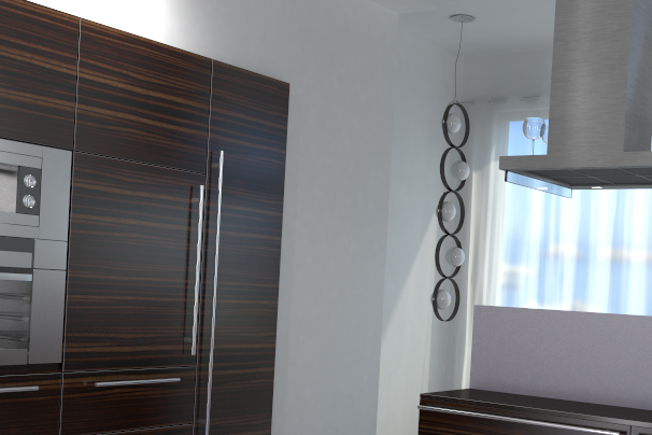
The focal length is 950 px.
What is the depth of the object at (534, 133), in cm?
516.7
